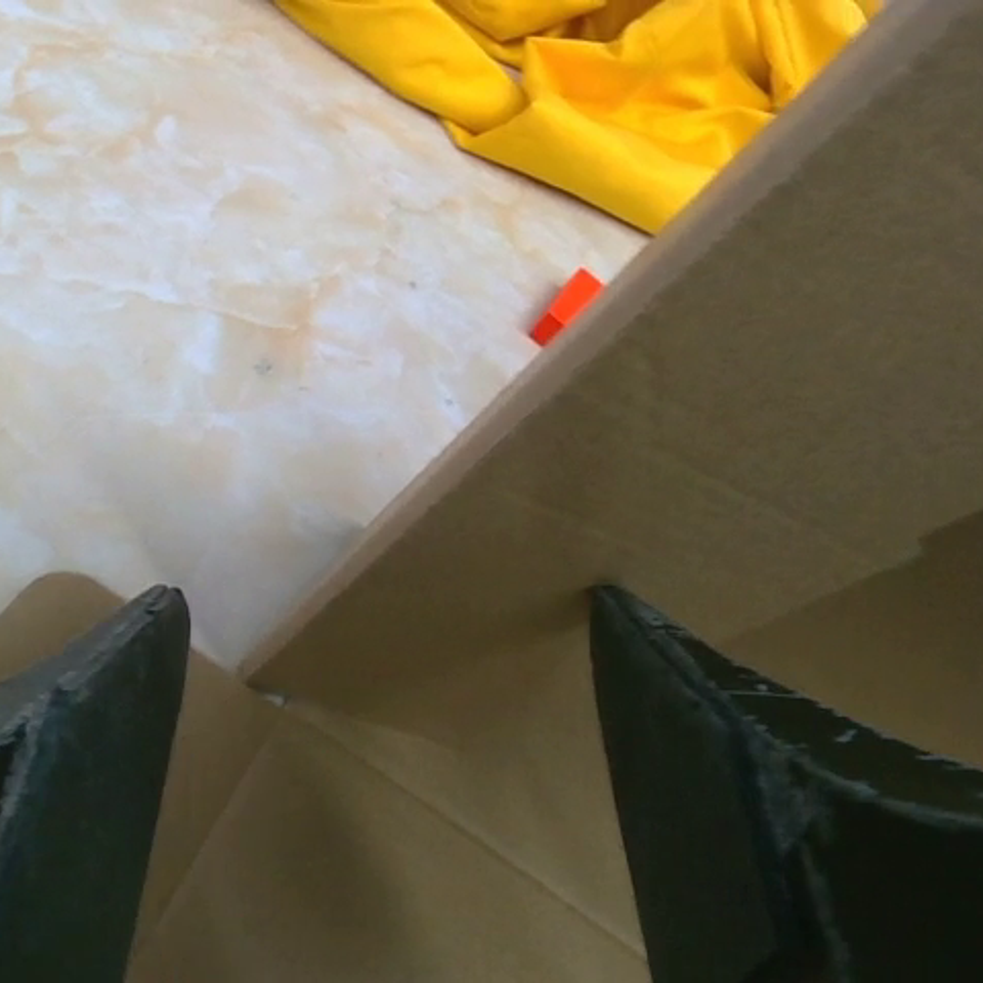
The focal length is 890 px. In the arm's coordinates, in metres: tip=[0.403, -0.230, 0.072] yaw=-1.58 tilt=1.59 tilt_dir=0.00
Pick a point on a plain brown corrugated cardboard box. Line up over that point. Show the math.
Plain brown corrugated cardboard box: at (844, 439)
Going straight down, the gripper lands at: (385, 606)
Offset right in the image ≈ 0.027 m
Offset up in the image ≈ -0.010 m (as if seen from straight overhead; perspective puts the point's pixel above the landing spot)
Image right, in the arm's axes = (cos(yaw), sin(yaw)) = (cos(-1.58), sin(-1.58)) = (-0.009, -1.000)
Image up, in the arm's axes = (-sin(yaw), cos(yaw)) = (1.000, -0.009)
Move = offset right · image right + offset up · image up = 0.027 · (-0.009, -1.000) + (-0.010) · (1.000, -0.009) = (-0.010, -0.027) m
New position = tip + move = (0.403, -0.230) + (-0.010, -0.027) = (0.393, -0.257) m
Distance to move = √((-0.010)² + (-0.027)²) = 0.029 m
Lined up before moving (within 0.02 m)? 0.029 ≥ 0.02, so no
